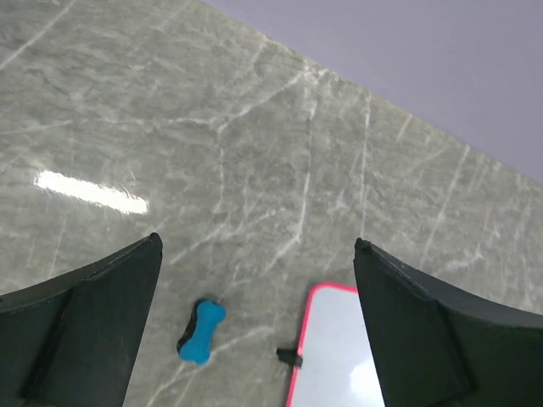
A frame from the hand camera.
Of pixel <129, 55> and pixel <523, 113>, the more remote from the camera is pixel <523, 113>.
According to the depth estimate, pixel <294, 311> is 470 millimeters from the camera.
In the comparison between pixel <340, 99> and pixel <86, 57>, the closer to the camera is pixel <86, 57>.
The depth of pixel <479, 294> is 623 millimeters.
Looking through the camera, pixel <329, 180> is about 504 millimeters away.
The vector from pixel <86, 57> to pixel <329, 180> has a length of 354 millimeters.
